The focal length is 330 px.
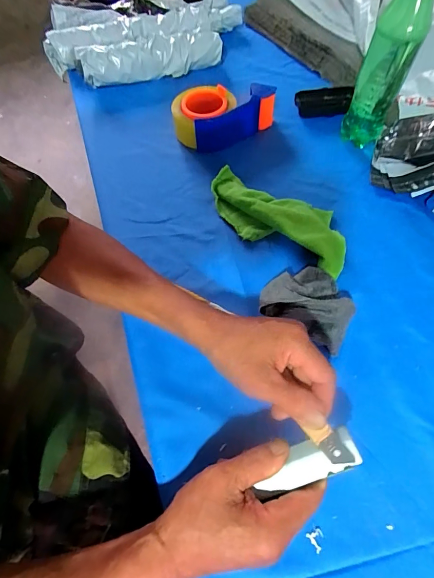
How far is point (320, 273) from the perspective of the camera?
1.327ft

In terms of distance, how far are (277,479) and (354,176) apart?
0.43 metres

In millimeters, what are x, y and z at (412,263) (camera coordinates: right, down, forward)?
(249, -34, 429)

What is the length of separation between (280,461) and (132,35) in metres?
0.77

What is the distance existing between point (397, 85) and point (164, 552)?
0.58 meters

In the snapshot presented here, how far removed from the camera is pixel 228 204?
0.47 metres

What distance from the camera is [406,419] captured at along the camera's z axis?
0.35 metres

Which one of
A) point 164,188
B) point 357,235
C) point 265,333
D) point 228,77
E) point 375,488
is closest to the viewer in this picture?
point 265,333

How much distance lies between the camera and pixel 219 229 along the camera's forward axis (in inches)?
18.30

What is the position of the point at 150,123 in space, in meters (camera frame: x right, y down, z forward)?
(-0.118, -0.293, 0.577)

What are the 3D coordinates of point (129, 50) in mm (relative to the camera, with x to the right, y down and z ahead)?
(-154, -420, 572)

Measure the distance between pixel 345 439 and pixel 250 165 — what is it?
409mm

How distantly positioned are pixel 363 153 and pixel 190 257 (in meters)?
0.33

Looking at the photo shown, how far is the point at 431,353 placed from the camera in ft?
1.24

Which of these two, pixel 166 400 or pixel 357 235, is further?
pixel 357 235

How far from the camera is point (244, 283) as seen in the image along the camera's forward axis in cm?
42.2

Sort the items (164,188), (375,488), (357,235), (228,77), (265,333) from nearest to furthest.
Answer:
(265,333), (375,488), (357,235), (164,188), (228,77)

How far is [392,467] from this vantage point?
0.33 m

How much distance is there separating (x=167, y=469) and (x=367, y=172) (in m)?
0.48

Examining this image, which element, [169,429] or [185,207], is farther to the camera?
[185,207]

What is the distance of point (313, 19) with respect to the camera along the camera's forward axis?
695mm

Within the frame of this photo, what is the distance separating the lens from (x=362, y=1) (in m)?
0.60

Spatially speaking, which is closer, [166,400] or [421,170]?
[166,400]
